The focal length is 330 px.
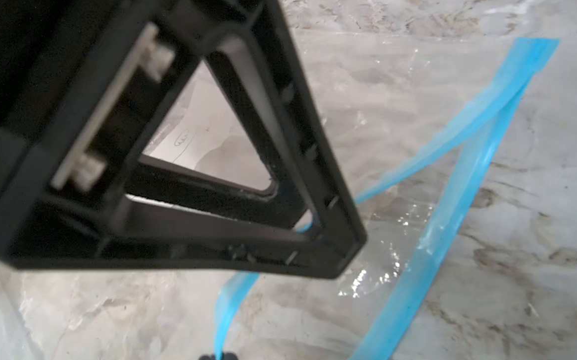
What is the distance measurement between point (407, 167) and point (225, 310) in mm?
129

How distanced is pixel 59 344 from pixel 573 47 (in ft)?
1.183

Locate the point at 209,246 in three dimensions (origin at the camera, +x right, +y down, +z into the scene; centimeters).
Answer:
(-1.8, 1.4, 7.3)

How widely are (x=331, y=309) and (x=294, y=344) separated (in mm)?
24

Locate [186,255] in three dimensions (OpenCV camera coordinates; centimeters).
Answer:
(-2.2, 1.5, 6.9)

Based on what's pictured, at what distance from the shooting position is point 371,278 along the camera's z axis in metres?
0.175

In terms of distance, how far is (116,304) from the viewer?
17.4cm

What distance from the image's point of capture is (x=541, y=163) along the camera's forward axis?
0.208 meters

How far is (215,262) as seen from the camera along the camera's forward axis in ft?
0.243

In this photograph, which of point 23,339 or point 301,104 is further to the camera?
point 23,339

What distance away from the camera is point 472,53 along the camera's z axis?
0.271 meters

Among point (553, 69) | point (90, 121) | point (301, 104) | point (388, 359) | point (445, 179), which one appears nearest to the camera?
point (90, 121)

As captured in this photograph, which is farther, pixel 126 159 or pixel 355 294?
pixel 355 294

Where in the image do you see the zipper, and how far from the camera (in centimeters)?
[434,237], 18.6 centimeters

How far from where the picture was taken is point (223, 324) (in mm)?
160

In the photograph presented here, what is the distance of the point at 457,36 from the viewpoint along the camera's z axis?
28.6 cm

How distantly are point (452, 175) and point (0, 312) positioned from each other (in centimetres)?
27.8

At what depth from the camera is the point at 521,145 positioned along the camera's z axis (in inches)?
8.54
